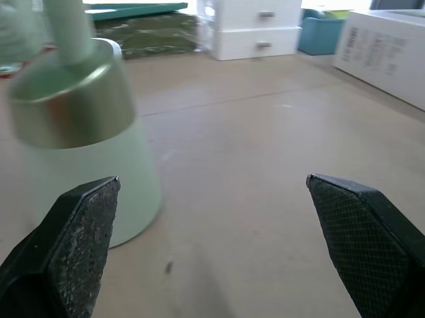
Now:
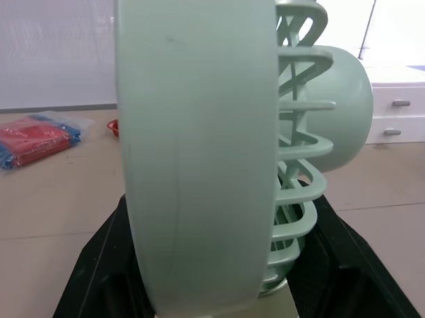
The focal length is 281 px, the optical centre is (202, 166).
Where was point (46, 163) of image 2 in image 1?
out of view
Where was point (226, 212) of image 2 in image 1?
out of view
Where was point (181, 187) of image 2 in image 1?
out of view
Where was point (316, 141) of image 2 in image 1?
out of view
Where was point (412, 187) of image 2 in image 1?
[280, 85]
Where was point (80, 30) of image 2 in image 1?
out of view
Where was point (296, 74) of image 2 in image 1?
out of view
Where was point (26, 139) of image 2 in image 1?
out of view
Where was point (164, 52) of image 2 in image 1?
out of view
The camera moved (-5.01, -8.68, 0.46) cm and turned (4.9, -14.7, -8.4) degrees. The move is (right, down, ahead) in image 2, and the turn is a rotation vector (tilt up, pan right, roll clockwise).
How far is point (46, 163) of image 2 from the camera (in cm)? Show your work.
Match in image 1: out of view, so can't triangulate
Estimated depth ≈ 40.6 cm
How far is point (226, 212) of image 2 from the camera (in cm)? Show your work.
Match in image 1: out of view, so can't triangulate
Estimated depth ≈ 5.6 cm
